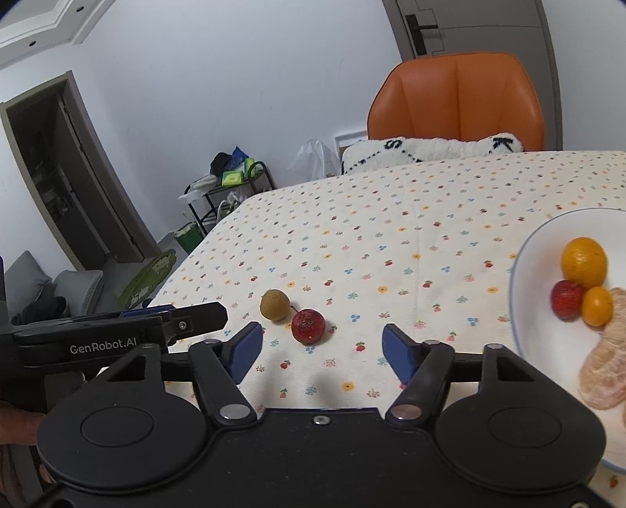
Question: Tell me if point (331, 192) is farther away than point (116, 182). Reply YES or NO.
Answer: NO.

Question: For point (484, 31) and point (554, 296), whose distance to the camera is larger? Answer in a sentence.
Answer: It's point (484, 31).

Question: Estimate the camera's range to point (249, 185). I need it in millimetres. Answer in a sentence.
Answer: It's about 1735 millimetres away.

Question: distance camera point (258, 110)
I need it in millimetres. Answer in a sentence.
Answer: It's about 1610 millimetres away.

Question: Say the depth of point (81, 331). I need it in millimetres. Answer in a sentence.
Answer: That's 98 millimetres.

